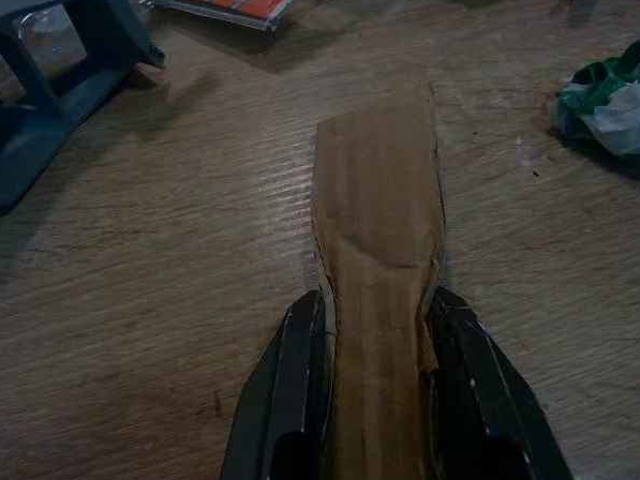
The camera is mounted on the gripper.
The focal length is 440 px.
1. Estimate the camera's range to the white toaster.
I can't spot any white toaster.
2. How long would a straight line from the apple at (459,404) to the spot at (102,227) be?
I don't see an apple.
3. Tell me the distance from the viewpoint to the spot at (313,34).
181 mm from the camera.
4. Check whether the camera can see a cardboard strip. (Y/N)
Y
